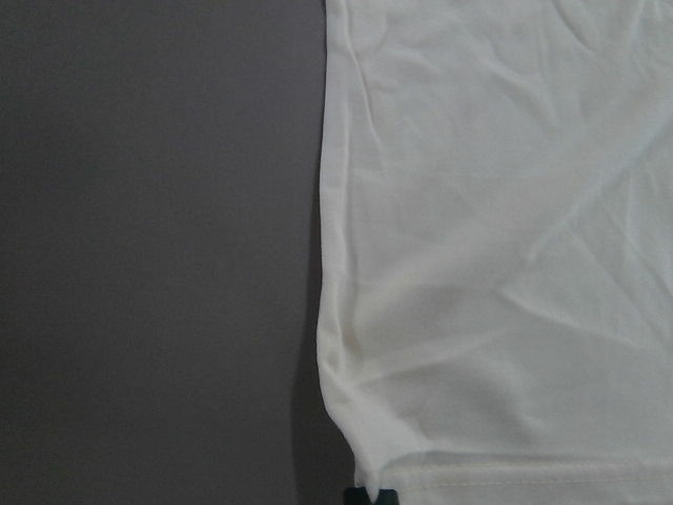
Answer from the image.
camera-to-pixel [420, 31] distance: 20.3 cm
true distance pixel [420, 31] to pixel [405, 430]: 15.9 cm
camera range to pixel [426, 394]: 18.4 cm
pixel [606, 429] distance to camera: 19.5 cm
spatial distance pixel [238, 239] to pixel [426, 394]: 9.1 cm
pixel [364, 154] z distance from camera: 19.1 cm
